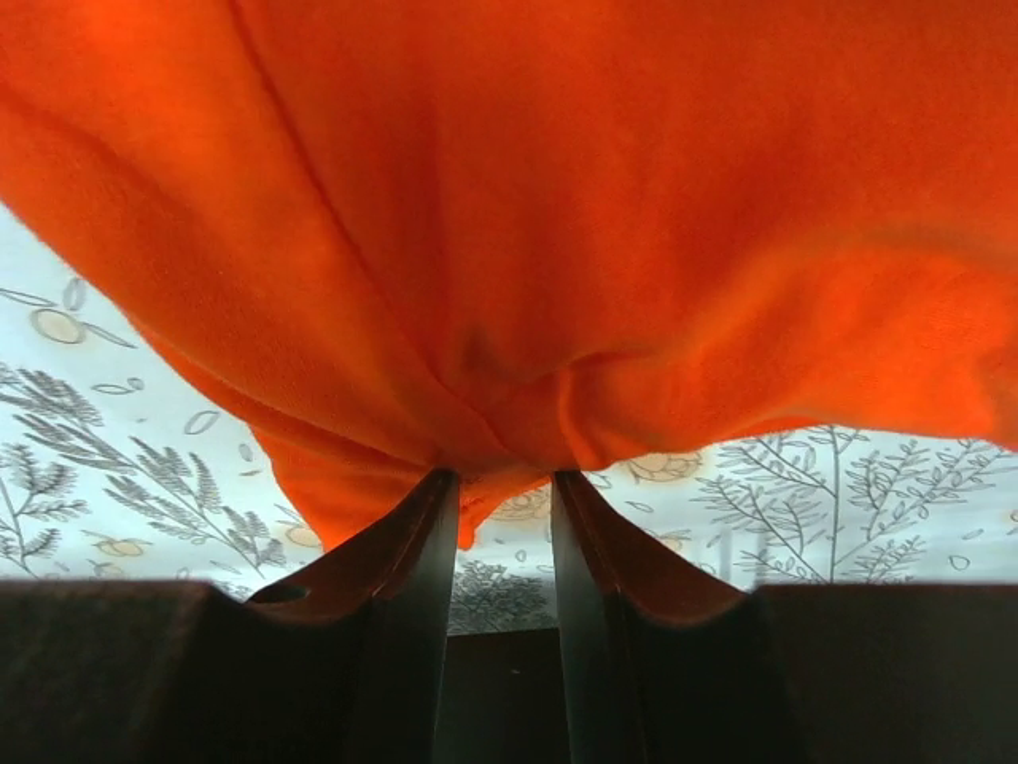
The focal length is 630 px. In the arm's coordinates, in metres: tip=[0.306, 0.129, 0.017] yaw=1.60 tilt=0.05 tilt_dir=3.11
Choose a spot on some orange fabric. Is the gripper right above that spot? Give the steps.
Orange fabric: pixel (500, 239)
Spot straight below the gripper: (503, 469)
Gap right in the image: about 0.000 m
Gap up in the image: about 0.063 m
Image right, in the arm's axes = (cos(yaw), sin(yaw)) = (cos(1.60), sin(1.60)) = (-0.029, 1.000)
Image up, in the arm's axes = (-sin(yaw), cos(yaw)) = (-1.000, -0.029)
Move = gap right * image right + gap up * image up = 0.000 * (-0.029, 1.000) + 0.063 * (-1.000, -0.029) = (-0.063, -0.002) m
New position = tip + move = (0.306, 0.129) + (-0.063, -0.002) = (0.243, 0.127) m
Length of the move = sqrt((-0.063)^2 + (-0.002)^2) = 0.063 m
Lined up (within 0.02 m)? 0.063 >= 0.02, so no
